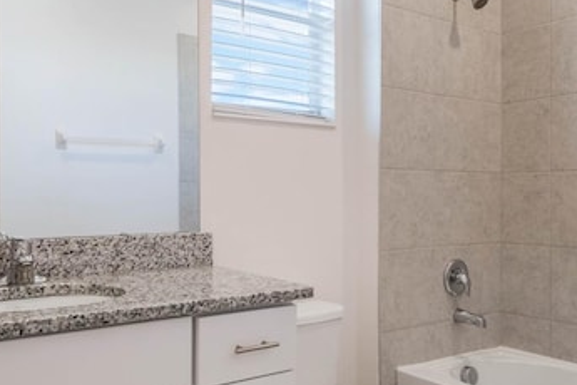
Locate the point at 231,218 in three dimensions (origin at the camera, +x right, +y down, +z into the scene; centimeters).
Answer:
(-20, 9, 196)

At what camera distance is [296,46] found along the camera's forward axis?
218 cm

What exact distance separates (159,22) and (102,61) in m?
0.23

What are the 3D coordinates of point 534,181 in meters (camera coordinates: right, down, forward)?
(1.08, -0.05, 2.56)

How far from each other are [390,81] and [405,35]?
208 millimetres

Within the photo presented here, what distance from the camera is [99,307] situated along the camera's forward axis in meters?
1.12

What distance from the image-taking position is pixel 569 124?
2430 mm

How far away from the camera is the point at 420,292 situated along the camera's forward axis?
7.78ft

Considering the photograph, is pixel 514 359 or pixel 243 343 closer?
pixel 243 343

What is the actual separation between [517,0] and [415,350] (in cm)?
163

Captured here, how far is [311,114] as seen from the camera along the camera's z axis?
87.2 inches

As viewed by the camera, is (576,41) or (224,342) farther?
(576,41)

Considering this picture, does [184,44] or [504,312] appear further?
[504,312]

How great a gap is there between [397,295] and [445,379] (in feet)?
1.17

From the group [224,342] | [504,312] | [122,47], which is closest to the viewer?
[224,342]

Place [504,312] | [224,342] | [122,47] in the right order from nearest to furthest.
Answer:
[224,342]
[122,47]
[504,312]

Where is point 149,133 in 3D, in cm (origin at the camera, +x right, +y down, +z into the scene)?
(-45, -19, 178)

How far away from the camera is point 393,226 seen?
2.27 meters

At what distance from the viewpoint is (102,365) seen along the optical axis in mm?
1091

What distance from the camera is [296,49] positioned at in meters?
2.18

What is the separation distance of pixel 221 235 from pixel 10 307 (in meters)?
0.74

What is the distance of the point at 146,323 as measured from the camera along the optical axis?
1.15m

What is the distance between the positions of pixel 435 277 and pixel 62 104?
1627mm
